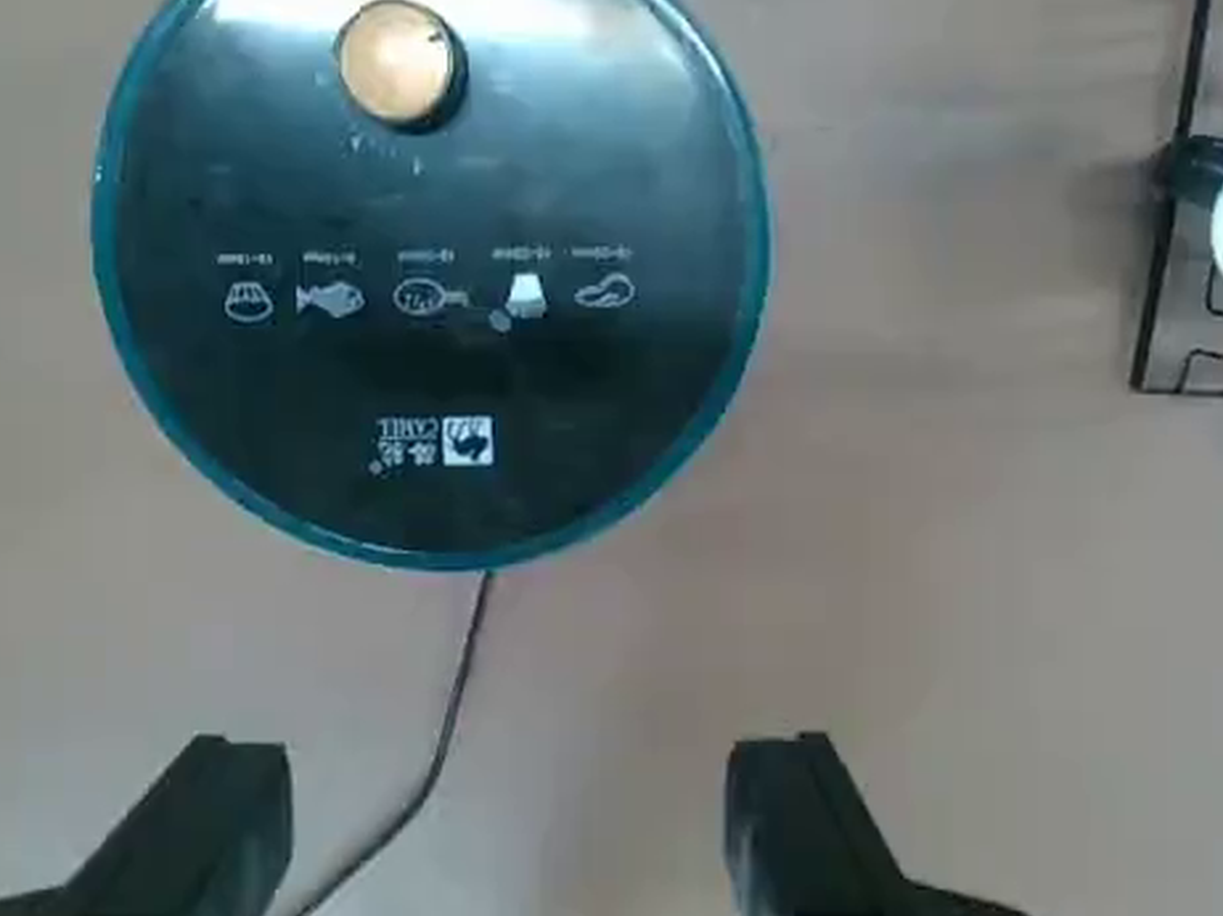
Q1. To move the tan knob farther from the middle of the picture, which way would it have to go, right or left?
(A) right (B) left
A1. B

Q2. Bucketing x into two bins where bin 0 is the right half, which does the tan knob fall in, column 1 or column 0?
(A) column 0 (B) column 1
A2. B

Q3. If a scanner read this picture from top to bottom, which of the green air fryer or the tan knob would get scanned last?
(A) the tan knob (B) the green air fryer
A3. B

